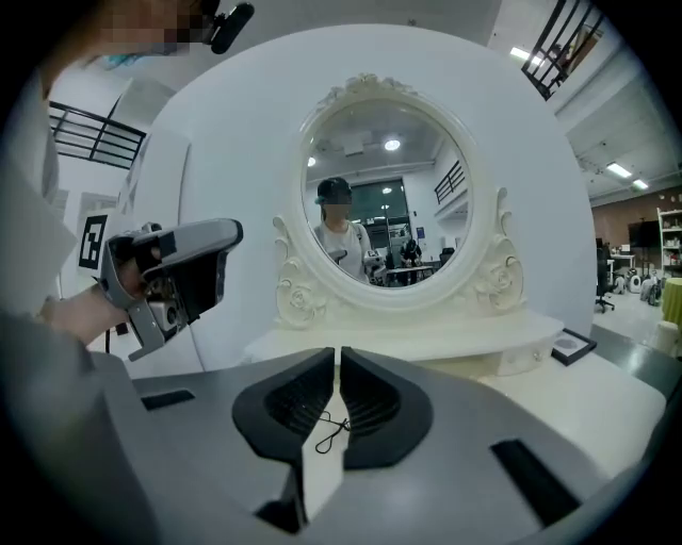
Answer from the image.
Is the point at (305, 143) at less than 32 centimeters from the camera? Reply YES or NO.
NO

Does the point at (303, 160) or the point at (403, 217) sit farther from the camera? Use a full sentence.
Comparing how far the point at (303, 160) and the point at (403, 217) are from the camera, the farther is the point at (403, 217).

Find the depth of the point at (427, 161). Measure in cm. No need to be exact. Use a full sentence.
Seen from the camera, the point at (427, 161) lies at a depth of 414 centimeters.

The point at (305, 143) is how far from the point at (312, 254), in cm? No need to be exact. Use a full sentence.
The distance of the point at (312, 254) from the point at (305, 143) is about 34 centimeters.

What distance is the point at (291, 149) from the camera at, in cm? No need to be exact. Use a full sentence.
The point at (291, 149) has a depth from the camera of 41 centimeters.

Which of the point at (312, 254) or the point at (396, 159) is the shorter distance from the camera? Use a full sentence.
Between the point at (312, 254) and the point at (396, 159), the lens is nearest to the point at (312, 254).

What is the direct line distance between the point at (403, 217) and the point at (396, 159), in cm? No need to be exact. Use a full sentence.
The straight-line distance between the point at (403, 217) and the point at (396, 159) is 193 centimeters.

